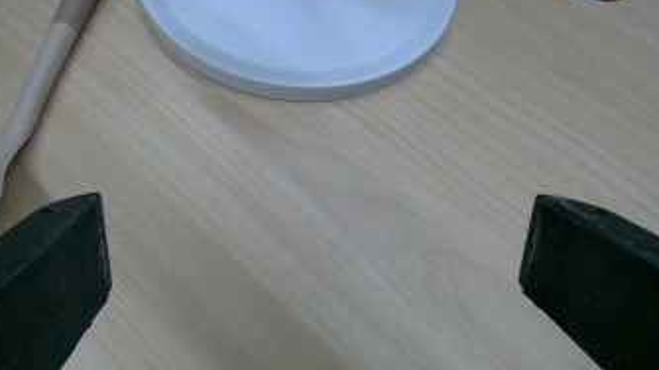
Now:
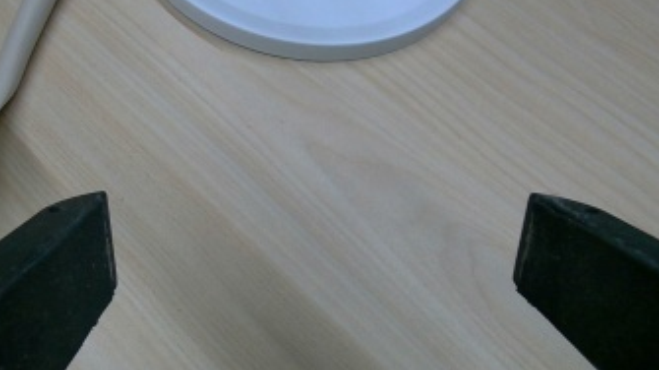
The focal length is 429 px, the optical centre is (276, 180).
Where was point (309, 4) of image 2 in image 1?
[298, 51]
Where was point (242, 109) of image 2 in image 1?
[238, 146]
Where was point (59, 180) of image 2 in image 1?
hidden
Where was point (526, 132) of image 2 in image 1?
[501, 162]
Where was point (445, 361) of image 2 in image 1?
out of view
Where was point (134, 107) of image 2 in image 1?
[139, 146]
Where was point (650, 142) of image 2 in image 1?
[616, 169]
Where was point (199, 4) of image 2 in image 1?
[198, 53]
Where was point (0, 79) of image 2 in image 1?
[18, 124]
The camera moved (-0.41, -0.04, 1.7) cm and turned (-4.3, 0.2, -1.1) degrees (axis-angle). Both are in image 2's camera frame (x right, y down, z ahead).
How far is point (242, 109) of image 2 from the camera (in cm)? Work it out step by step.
Same point in image 1: (238, 146)
Lens distortion: small
Without the rotation = (238, 146) rotated by (4.3, -0.2, 1.1) degrees = (237, 113)
Disparity in x = 237 - 242 = -5 px, too small to triangulate
Depth by eye ≈ 20.8 cm
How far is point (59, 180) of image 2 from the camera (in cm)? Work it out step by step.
Same point in image 1: hidden, so can't triangulate
Depth by eye ≈ 18.8 cm
